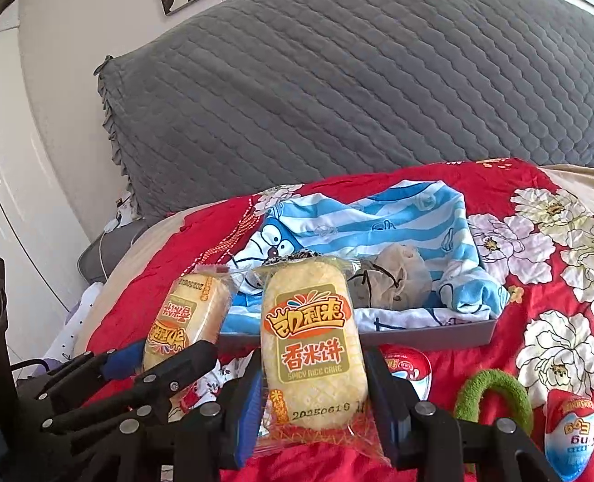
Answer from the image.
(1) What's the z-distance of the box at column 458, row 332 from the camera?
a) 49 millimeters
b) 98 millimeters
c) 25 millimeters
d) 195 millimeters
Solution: d)
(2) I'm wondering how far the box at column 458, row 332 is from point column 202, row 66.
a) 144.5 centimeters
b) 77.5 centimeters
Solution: b)
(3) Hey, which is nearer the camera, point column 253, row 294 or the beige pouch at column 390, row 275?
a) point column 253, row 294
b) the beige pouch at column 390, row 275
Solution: b)
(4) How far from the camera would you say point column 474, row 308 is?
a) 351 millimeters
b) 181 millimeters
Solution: b)
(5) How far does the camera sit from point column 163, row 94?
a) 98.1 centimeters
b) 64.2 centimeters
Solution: b)
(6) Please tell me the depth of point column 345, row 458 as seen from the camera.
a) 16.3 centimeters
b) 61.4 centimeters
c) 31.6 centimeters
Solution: a)
